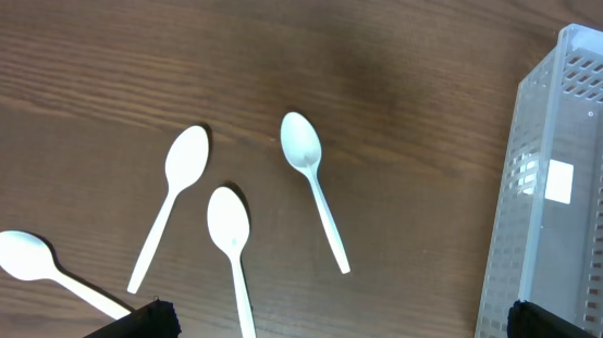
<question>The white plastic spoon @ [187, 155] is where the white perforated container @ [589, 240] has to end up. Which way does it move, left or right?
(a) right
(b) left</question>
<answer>(b) left</answer>
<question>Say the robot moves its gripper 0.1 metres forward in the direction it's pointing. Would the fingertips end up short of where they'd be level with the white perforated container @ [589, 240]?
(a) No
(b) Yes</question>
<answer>(b) Yes</answer>
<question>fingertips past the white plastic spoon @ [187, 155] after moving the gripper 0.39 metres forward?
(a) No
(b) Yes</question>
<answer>(b) Yes</answer>
